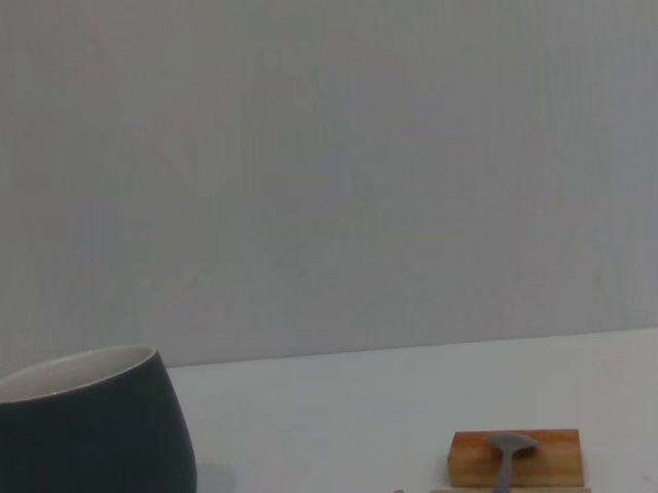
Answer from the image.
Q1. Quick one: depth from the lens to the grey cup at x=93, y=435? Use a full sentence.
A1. The camera sees the grey cup at x=93, y=435 at a depth of 27.6 centimetres.

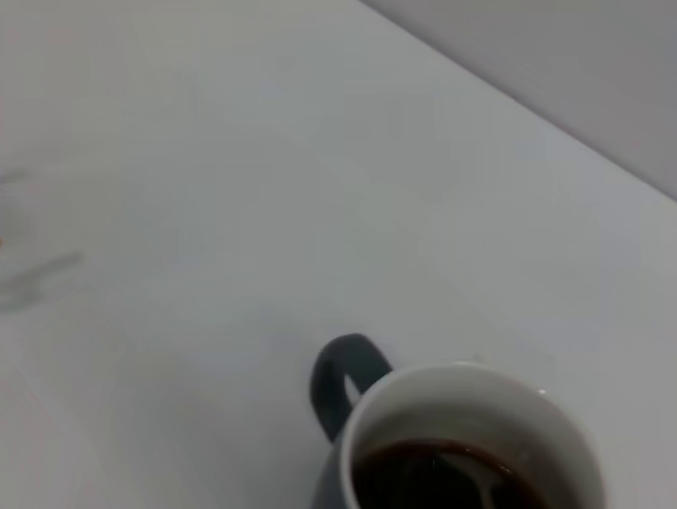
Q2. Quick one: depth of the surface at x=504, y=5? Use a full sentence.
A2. The camera sees the surface at x=504, y=5 at a depth of 45.1 centimetres.

